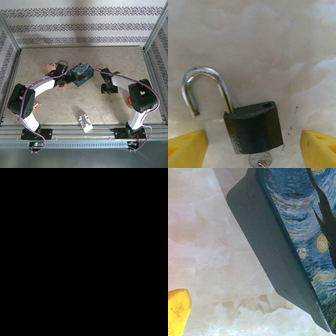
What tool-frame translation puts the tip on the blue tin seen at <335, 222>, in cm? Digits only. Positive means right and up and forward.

(+4.2, +3.7, +2.7)

